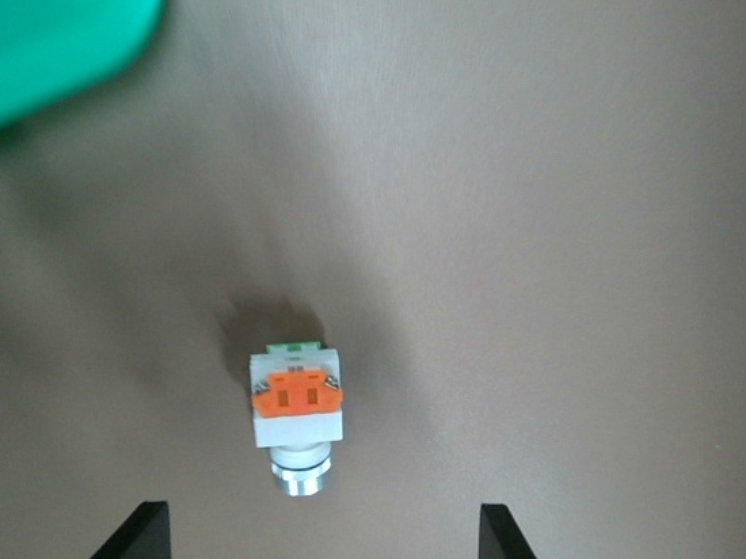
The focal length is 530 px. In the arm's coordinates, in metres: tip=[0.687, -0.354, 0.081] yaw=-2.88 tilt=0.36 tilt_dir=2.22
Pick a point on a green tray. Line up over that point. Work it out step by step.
Green tray: pixel (15, 53)
Where the gripper would land: (314, 414)
Error right in the picture ≈ -0.090 m
Error up in the picture ≈ 0.135 m
Picture right, in the arm's axes = (cos(yaw), sin(yaw)) = (cos(-2.88), sin(-2.88)) = (-0.966, -0.259)
Picture up, in the arm's axes = (-sin(yaw), cos(yaw)) = (0.259, -0.966)
Move = error right * picture right + error up * picture up = -0.090 * (-0.966, -0.259) + 0.135 * (0.259, -0.966) = (0.122, -0.107) m
Target = tip + move = (0.687, -0.354) + (0.122, -0.107) = (0.809, -0.461) m
Distance to move = sqrt(0.122^2 + (-0.107)^2) = 0.162 m
Lined up before moving (within 0.02 m)? 0.162 >= 0.02, so no
